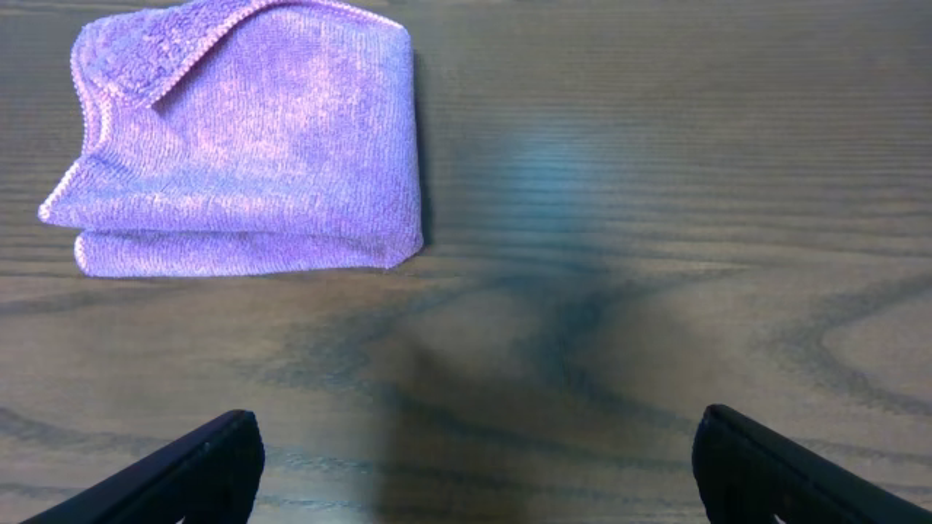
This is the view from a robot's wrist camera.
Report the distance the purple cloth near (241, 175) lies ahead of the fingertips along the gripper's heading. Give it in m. 0.122
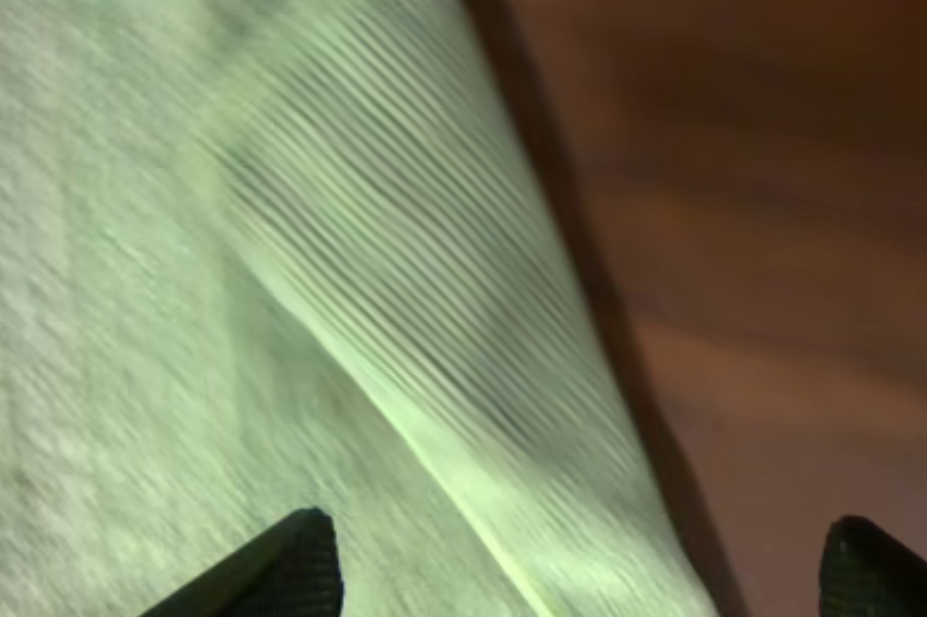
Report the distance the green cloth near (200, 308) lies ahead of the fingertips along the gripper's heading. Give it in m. 0.064
